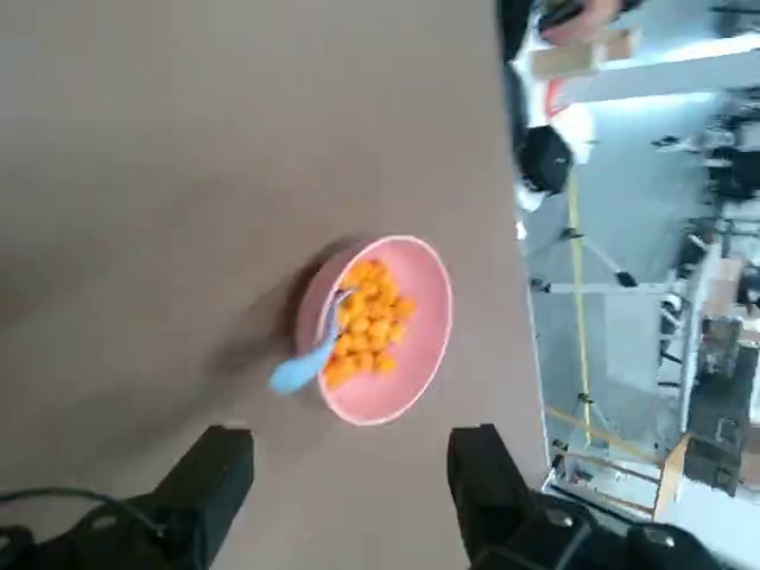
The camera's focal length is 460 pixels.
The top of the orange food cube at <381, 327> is 27 millimetres above the table.
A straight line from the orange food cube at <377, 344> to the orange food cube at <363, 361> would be 17 millimetres long.
